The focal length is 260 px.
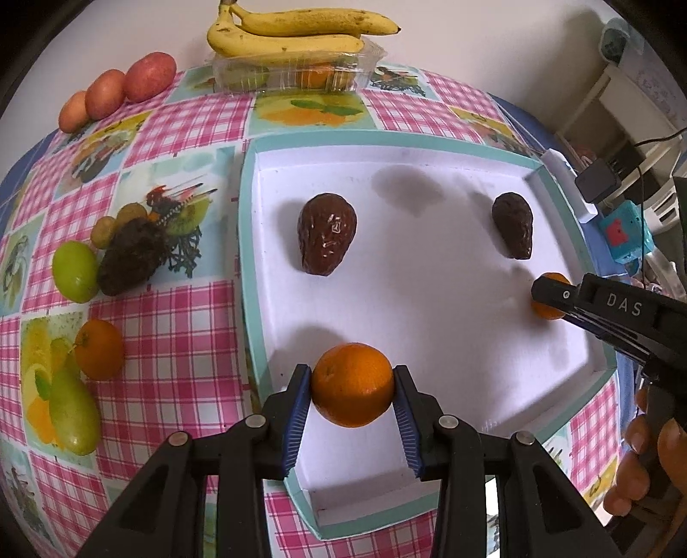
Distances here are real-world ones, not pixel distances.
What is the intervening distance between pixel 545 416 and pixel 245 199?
256 mm

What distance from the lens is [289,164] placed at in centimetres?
17.0

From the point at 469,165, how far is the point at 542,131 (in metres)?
0.388

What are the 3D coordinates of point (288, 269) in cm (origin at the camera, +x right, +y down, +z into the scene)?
(-3.5, -1.9, 15.0)

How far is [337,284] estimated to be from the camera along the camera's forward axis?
0.500 feet

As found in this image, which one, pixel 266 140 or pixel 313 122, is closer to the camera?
pixel 266 140

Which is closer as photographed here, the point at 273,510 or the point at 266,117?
the point at 273,510

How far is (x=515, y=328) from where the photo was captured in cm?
16.7

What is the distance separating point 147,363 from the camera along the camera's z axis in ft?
0.399

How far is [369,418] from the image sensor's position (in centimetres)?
10.5

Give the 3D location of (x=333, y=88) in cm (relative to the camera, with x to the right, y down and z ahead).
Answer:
(-1.6, -23.6, 21.9)

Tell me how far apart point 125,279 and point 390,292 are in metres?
0.167

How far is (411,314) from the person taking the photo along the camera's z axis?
15.5 centimetres

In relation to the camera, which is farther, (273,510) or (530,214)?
(530,214)

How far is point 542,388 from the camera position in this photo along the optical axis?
0.159 meters

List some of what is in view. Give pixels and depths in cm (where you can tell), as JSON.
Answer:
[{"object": "clear plastic box", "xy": [296, 71]}, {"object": "shallow white tray", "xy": [429, 142], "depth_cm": 17.8}, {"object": "dark avocado", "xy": [130, 257], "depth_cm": 11.4}, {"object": "green fruit", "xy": [74, 271]}, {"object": "loose orange", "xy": [99, 350]}, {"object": "tabletop", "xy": [180, 317], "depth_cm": 13.5}]

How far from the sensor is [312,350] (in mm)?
139

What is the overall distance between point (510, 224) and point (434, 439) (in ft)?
0.580
